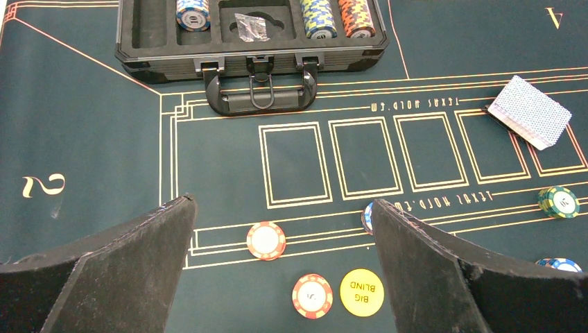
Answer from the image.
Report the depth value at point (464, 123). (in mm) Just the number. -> 414
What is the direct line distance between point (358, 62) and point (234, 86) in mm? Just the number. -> 167
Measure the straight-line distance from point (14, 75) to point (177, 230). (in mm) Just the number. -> 417
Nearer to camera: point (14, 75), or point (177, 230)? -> point (177, 230)
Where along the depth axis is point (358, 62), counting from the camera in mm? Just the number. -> 399
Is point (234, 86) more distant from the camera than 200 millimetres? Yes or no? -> yes
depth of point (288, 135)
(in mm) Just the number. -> 384
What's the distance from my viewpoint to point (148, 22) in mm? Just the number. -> 384
